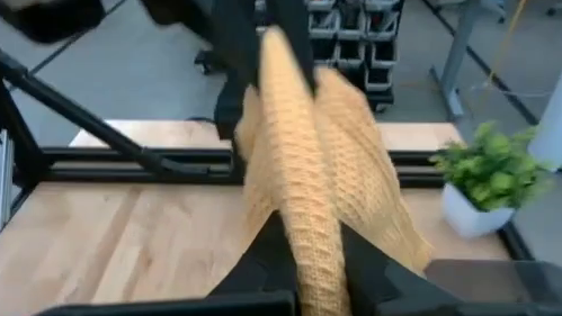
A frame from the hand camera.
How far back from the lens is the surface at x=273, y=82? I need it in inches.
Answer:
I'd estimate 3.8 inches.
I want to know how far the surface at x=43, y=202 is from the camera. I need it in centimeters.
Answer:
About 49.4 centimeters from the camera.
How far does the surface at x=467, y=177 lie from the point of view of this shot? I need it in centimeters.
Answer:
43.9 centimeters.
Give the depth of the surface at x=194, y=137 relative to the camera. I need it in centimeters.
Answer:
Roughly 58.7 centimeters.
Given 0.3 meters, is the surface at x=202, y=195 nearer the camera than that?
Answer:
No.
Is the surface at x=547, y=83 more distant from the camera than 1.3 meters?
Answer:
Yes.
